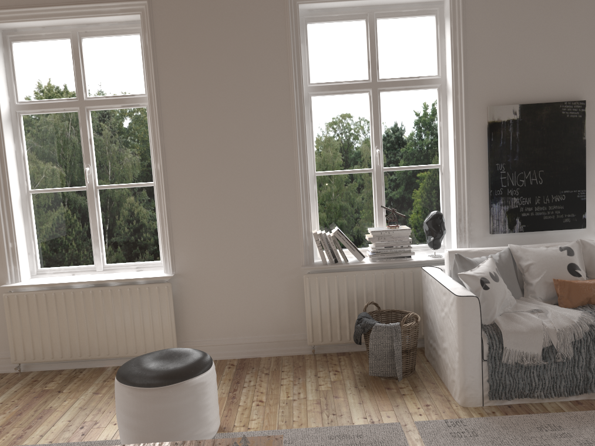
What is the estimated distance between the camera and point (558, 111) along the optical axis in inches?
144

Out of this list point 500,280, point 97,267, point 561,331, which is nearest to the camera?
point 561,331

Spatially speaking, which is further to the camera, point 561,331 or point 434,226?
point 434,226

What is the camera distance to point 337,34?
3841 mm

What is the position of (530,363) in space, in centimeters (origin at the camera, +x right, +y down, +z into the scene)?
(126, 76, 281)

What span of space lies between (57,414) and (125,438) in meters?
0.82

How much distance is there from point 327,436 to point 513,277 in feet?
5.09

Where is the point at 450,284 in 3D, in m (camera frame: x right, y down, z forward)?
(0.90, 0.36, 3.08)

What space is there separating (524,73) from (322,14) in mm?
1497

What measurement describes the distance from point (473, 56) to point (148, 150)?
8.06 ft

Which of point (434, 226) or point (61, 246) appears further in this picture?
point (61, 246)

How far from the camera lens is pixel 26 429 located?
9.73ft

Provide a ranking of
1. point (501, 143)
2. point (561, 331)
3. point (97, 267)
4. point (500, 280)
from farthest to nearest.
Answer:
point (97, 267), point (501, 143), point (500, 280), point (561, 331)

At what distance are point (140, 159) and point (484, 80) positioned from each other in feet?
8.44

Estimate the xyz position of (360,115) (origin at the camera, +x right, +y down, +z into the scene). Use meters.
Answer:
(0.48, -0.80, 3.90)

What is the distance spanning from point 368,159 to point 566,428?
2172 mm

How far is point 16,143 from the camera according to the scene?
3886 millimetres

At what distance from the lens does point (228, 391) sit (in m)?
3.30

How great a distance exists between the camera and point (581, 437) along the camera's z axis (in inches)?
98.8

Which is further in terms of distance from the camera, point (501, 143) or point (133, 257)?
point (133, 257)

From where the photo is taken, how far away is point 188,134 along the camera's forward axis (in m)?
3.71

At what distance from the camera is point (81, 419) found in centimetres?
304

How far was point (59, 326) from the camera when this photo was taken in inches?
149
